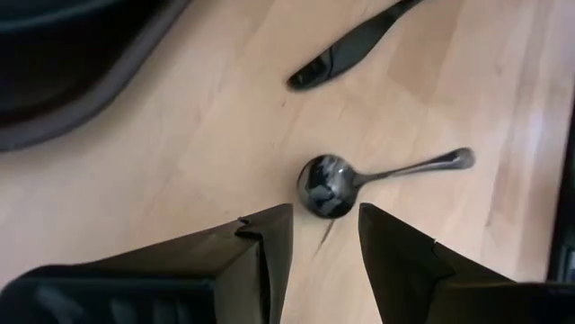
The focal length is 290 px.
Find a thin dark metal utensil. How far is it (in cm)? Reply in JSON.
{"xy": [344, 54], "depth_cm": 20.2}
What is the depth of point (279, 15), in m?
0.187
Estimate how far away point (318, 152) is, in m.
0.185
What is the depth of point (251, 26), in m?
0.178
